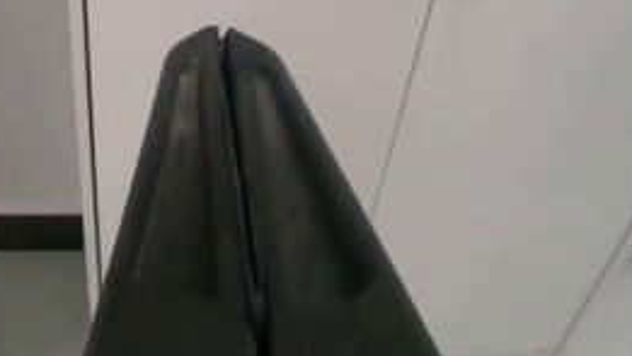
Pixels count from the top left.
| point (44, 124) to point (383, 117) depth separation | 27.8 cm. |
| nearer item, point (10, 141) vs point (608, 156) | Point (608, 156). |
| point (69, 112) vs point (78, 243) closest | Point (69, 112). |
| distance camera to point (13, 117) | 88.7 cm. |
